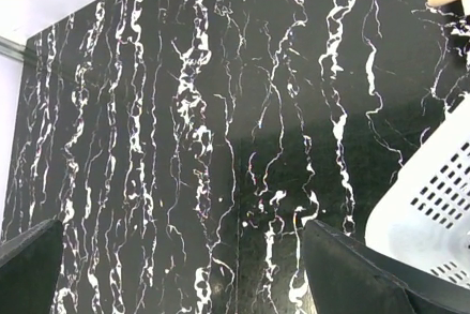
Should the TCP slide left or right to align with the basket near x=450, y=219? right
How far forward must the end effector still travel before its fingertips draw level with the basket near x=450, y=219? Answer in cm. around 11 cm
